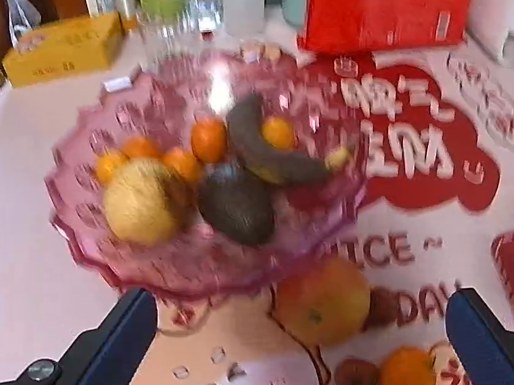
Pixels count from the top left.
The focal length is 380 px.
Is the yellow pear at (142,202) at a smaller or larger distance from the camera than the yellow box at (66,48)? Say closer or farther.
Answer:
closer
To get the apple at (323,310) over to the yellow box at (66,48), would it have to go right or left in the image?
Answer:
left
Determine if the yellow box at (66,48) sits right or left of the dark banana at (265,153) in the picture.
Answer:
left
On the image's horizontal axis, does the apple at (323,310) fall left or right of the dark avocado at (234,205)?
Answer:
right
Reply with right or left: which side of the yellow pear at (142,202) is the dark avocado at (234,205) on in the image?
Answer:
right
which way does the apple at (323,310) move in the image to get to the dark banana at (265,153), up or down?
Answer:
up
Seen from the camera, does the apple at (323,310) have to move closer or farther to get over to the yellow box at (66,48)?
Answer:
farther
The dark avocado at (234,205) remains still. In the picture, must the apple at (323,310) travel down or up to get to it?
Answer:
up
